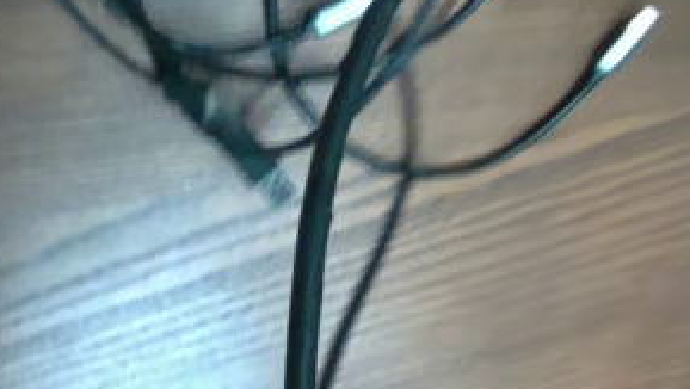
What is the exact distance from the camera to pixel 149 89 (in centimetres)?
30.0

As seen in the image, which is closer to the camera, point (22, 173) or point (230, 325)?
point (22, 173)

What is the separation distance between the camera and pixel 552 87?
13.88 inches

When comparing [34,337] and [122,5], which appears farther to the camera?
[34,337]

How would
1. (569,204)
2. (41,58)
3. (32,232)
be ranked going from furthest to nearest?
(569,204) > (32,232) > (41,58)

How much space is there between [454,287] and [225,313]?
4.34 inches

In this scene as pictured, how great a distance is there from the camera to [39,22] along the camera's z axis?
0.279 meters

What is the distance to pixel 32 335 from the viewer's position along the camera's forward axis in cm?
32.3

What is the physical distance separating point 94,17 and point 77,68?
20mm

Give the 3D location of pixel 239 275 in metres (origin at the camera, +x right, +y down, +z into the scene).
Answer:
(-0.047, 0.035, 0.341)

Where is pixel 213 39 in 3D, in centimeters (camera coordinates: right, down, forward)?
(-5.2, -6.1, 30.0)

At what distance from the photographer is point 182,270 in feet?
1.089

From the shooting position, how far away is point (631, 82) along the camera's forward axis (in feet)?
1.194

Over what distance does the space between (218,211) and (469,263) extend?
125 millimetres

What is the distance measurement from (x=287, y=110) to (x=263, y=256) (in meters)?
0.066

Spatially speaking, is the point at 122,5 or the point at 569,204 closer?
the point at 122,5

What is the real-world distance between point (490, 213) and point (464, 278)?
3.4 centimetres

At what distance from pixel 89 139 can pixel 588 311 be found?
0.262 metres

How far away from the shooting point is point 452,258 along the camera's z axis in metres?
0.370

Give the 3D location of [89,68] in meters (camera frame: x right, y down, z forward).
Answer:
(-0.098, -0.048, 0.290)

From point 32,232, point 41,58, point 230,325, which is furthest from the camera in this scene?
point 230,325

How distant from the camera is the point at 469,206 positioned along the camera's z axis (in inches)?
14.27

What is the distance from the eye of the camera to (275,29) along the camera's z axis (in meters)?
0.304
